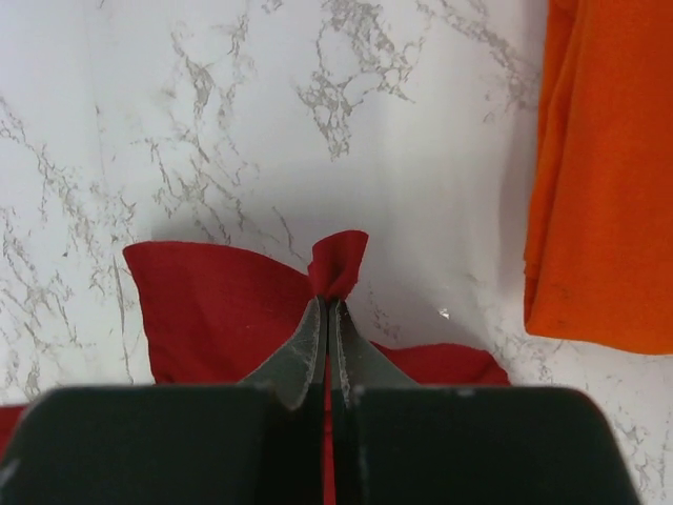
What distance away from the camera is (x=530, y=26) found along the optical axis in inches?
8.81

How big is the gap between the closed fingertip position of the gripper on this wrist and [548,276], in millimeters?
106

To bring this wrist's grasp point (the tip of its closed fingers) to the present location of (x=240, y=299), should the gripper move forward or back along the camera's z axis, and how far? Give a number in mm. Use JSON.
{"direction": "forward", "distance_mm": 89}

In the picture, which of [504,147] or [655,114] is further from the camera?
[504,147]

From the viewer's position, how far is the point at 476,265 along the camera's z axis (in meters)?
0.23

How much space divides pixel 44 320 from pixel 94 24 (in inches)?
7.66

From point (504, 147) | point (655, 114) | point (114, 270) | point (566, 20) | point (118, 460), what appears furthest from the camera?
point (114, 270)

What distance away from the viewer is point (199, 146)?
0.25 m

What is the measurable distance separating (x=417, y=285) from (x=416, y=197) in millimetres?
51

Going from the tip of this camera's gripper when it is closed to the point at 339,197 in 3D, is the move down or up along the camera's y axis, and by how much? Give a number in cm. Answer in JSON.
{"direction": "up", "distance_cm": 5.4}

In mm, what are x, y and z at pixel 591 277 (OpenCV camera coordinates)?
(113, 10, 180)

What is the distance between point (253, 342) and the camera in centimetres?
23.8

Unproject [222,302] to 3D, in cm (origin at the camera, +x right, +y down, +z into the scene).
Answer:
(-6.5, 2.8, 23.9)

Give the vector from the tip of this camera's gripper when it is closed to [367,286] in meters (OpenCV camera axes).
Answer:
(0.021, -0.001, 0.095)

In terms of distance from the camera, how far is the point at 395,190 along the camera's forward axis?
0.783 ft

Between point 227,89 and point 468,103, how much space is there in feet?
0.47

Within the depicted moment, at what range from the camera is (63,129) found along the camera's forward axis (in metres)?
0.26

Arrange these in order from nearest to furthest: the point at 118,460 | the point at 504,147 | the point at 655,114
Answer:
1. the point at 118,460
2. the point at 655,114
3. the point at 504,147

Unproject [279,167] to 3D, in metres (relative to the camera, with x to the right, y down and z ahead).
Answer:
(-0.033, -0.051, 0.246)

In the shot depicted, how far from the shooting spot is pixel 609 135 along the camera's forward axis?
169 millimetres

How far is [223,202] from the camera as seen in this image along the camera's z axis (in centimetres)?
25.2

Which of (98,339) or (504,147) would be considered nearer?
(504,147)

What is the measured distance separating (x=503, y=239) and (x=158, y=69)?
0.23m

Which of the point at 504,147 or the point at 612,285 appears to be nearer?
the point at 612,285

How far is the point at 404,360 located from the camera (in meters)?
0.24

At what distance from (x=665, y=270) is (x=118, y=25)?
0.32m

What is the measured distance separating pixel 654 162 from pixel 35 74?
34.8 centimetres
